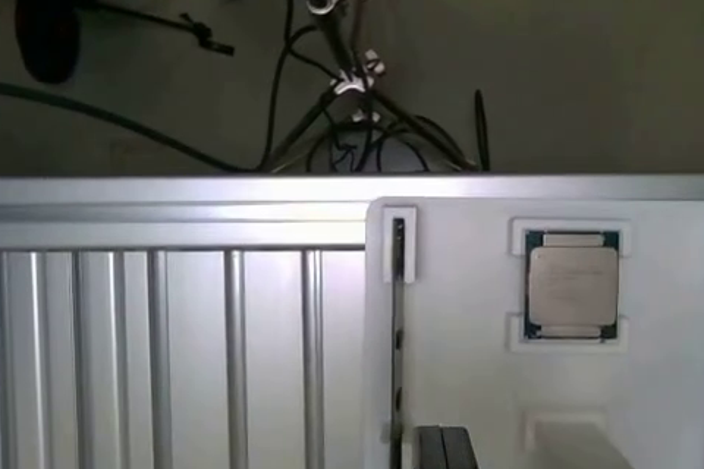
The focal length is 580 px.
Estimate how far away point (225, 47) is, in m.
1.143
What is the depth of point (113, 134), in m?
1.143
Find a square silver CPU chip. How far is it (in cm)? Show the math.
Location: (571, 299)
Edges: (572, 233), (572, 337)
Size in pixels = 337 - 233 = 104 px
Actual size ~ 5.0 cm
Depth = focal length * actual size / size in pixels = 580 * 5.0 / 104 = 27.9 cm
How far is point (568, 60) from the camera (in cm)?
114.0
